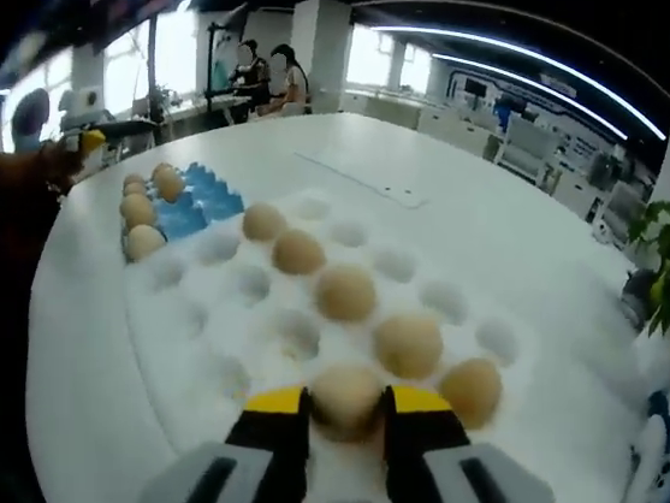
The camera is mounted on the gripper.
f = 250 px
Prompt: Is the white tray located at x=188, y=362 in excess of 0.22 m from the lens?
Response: no

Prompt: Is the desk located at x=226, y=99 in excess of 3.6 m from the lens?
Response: no

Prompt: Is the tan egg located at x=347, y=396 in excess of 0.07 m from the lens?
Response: yes

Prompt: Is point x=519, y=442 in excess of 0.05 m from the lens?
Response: yes

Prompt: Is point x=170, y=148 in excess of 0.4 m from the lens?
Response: yes

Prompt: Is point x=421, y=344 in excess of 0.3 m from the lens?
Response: no

